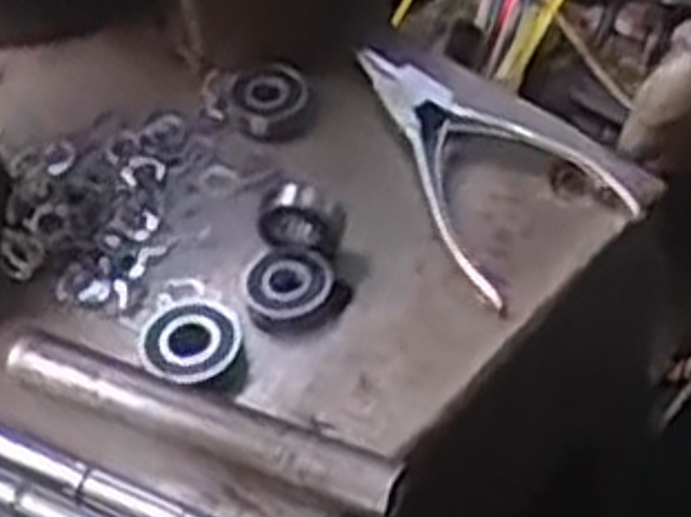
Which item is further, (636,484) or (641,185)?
(636,484)

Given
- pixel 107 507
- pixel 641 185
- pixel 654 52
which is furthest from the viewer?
pixel 654 52

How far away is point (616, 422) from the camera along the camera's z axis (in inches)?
33.99

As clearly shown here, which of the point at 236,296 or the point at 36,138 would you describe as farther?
the point at 36,138

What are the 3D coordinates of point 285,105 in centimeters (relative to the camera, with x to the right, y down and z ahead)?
(-2.3, -5.9, 60.6)

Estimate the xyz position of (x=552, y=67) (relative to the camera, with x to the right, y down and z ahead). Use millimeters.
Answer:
(96, -88, 716)

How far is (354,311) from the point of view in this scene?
1.813ft

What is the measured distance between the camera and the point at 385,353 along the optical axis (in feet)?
1.76

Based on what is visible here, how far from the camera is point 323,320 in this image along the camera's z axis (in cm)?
55.4

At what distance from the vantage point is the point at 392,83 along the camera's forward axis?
60.3cm

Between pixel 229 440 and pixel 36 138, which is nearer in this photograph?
pixel 229 440

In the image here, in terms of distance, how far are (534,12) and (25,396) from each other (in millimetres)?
335

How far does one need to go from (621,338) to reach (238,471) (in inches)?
13.94

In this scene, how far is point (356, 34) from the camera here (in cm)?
61.7

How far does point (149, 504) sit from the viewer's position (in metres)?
0.50

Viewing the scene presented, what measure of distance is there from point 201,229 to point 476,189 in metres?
0.10

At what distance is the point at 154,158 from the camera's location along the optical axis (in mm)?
608

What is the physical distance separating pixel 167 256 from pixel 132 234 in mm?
17

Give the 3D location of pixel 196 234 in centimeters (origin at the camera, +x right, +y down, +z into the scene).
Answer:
(-5.4, -0.9, 58.1)

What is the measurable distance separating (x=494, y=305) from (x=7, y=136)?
211mm

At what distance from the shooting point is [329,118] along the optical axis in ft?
2.01

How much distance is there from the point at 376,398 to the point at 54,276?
0.13 meters

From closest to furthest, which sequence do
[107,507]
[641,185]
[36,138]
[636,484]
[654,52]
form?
[107,507]
[641,185]
[36,138]
[654,52]
[636,484]
